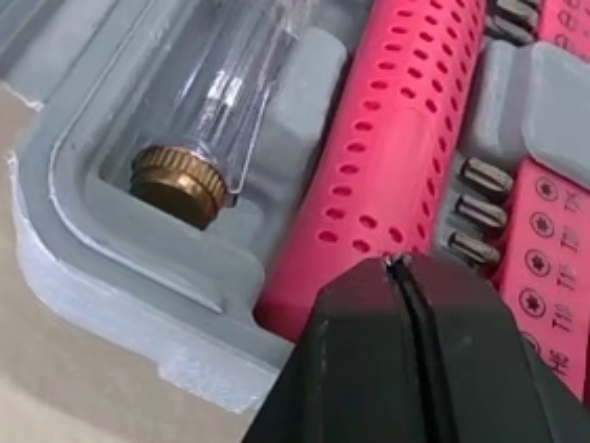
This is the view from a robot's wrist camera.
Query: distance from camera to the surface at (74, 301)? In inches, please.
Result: 3.7
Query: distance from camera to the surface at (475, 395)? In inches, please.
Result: 2.5
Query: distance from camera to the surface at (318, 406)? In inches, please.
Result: 2.5
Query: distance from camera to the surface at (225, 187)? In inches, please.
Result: 4.3
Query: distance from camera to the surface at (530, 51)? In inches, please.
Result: 5.4
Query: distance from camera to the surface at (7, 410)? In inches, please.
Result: 4.6
